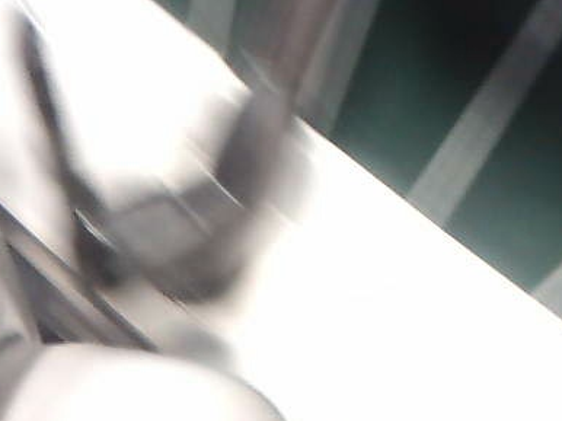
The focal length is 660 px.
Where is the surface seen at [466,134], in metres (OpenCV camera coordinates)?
(0.083, -0.034, 0.288)

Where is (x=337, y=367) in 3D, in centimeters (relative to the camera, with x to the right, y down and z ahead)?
(2.8, 7.8, 32.9)

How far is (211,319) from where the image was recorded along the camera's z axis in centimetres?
33.0

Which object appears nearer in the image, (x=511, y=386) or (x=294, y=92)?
(x=294, y=92)

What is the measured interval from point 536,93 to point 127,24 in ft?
0.749

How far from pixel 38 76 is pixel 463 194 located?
0.259m

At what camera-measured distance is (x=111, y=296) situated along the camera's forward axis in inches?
12.75

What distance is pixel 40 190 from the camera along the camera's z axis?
1.165 feet

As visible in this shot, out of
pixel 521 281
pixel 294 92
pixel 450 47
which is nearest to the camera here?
pixel 294 92

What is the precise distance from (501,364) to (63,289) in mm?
215

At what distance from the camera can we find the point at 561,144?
0.259 m

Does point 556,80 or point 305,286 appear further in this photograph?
point 305,286

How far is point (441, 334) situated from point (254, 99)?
0.562 feet

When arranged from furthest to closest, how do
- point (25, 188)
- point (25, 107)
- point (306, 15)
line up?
point (25, 107) > point (25, 188) > point (306, 15)

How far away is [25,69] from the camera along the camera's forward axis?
411mm

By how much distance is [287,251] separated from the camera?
1.209 feet

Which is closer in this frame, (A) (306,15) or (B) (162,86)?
(A) (306,15)

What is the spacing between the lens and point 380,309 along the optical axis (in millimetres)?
355

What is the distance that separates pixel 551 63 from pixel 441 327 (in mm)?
152

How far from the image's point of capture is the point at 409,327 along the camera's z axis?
349 mm

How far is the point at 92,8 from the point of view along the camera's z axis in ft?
1.269

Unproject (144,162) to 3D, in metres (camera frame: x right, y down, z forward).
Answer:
(-0.076, -0.027, 0.384)

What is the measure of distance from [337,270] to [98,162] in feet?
0.471
